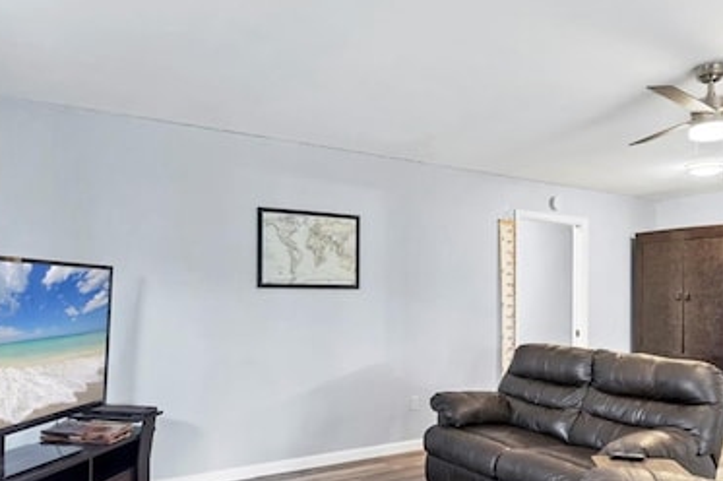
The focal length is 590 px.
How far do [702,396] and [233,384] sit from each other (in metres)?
2.97

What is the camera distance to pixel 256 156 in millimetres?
4401

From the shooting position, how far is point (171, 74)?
128 inches

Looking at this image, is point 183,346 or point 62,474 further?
point 183,346

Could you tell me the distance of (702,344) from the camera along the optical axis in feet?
19.2

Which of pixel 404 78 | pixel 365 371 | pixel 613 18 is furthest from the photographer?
pixel 365 371

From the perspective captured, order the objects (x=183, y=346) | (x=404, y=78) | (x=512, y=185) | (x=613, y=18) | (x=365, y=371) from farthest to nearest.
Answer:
(x=512, y=185) → (x=365, y=371) → (x=183, y=346) → (x=404, y=78) → (x=613, y=18)

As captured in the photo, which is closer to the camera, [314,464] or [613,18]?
[613,18]

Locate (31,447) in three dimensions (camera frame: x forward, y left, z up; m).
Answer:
(3.00, 1.69, -1.07)

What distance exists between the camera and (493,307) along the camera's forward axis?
5478 millimetres

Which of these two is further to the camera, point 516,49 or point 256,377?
point 256,377

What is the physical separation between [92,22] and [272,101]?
119 centimetres

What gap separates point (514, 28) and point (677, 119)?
1.86m

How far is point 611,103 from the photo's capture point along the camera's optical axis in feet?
11.9

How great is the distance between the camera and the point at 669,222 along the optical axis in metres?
6.96

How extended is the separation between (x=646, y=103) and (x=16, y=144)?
3.74 meters

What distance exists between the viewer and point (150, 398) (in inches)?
151

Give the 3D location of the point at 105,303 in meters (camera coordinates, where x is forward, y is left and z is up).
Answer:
(3.38, 1.45, -0.37)

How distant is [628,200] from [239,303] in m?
4.78

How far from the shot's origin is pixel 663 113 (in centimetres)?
378

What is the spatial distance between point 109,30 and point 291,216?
200 cm

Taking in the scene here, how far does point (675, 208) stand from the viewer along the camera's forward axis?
22.7 feet

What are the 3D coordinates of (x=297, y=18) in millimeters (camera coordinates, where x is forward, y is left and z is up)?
(2606, 266, 923)
